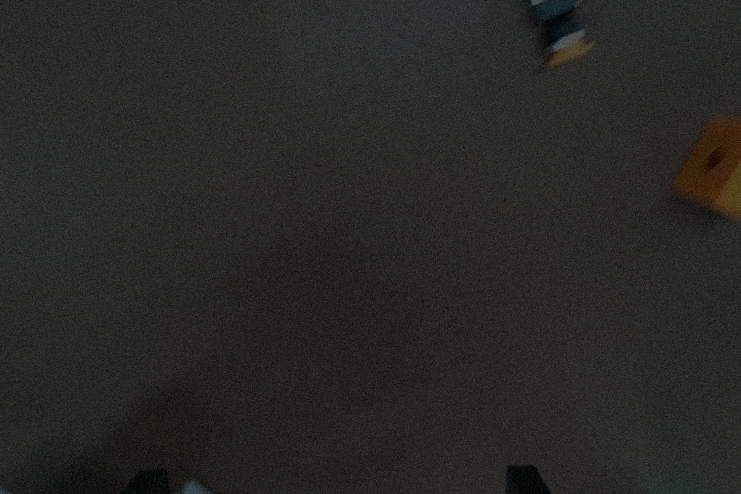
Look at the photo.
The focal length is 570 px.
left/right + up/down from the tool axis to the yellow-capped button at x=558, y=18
0.163m to the right, 0.229m up.
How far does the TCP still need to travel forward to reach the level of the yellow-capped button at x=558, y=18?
0.328m.
